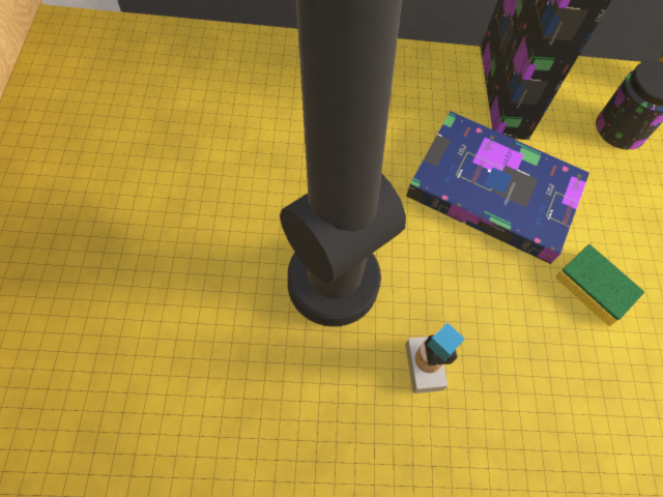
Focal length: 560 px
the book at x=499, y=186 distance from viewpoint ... 76.3 cm
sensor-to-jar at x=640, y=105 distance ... 76.6 cm
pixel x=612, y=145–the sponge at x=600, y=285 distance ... 26.1 cm
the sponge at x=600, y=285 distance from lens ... 70.6 cm
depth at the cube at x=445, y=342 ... 57.5 cm
